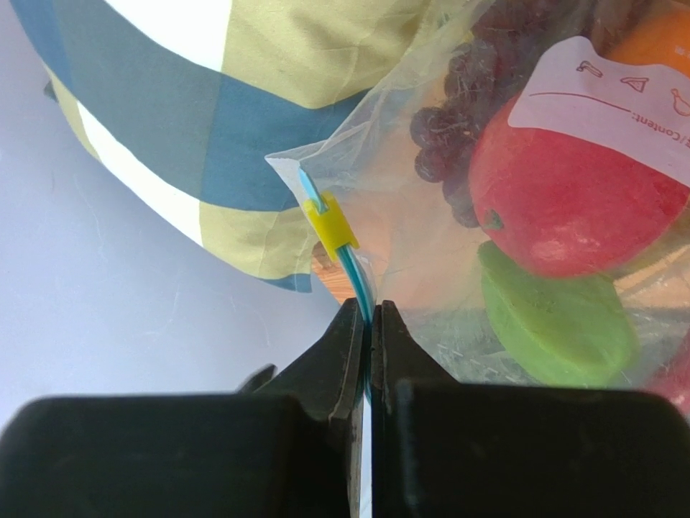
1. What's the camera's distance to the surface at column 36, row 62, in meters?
0.641 meters.
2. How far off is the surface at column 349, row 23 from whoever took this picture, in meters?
0.243 meters.
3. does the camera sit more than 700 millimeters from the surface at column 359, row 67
No.
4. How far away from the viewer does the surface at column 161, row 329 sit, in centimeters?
66.9 centimeters.
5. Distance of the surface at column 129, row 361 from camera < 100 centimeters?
Yes.
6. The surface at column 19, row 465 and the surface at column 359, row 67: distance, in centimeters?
28.7 centimeters.
